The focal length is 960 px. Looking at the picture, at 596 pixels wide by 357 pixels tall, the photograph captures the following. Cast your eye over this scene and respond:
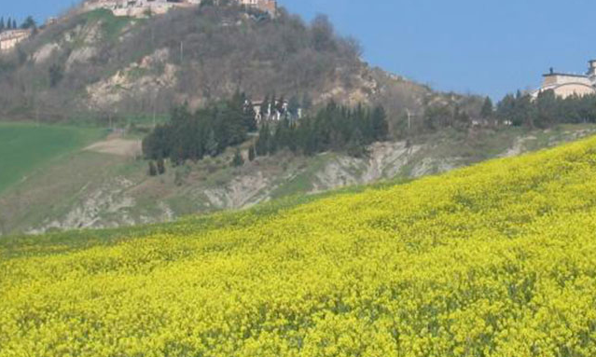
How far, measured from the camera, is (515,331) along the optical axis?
36.7 feet

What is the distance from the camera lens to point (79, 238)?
3535 cm

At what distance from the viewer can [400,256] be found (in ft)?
62.8

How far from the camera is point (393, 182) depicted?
143 feet

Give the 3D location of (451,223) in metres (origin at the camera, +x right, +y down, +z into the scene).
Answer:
(3.92, 1.14, 24.54)

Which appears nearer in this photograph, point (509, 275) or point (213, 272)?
point (509, 275)

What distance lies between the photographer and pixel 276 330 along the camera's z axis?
13253 mm

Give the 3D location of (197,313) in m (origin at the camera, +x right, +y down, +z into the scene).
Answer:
(-1.53, 2.06, 14.74)

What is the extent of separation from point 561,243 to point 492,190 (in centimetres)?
1216

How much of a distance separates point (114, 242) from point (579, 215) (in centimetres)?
1581

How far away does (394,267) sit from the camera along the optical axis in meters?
17.8

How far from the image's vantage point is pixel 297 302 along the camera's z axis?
15.2m

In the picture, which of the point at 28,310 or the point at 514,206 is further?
the point at 514,206

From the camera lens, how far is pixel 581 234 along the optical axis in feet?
60.5

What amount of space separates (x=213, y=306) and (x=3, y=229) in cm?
6714

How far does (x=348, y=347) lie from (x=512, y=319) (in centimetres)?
214

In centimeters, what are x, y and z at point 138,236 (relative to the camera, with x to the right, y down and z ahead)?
(-549, 199, 3329)

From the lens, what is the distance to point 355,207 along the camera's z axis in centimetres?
3170

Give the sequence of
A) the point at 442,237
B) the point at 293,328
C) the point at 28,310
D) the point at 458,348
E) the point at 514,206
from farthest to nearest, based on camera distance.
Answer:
the point at 514,206 → the point at 442,237 → the point at 28,310 → the point at 293,328 → the point at 458,348

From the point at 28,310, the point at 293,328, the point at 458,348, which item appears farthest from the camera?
the point at 28,310

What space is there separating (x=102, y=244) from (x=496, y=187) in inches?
504

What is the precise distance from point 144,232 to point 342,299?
67.4 feet

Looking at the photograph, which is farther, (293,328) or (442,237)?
(442,237)
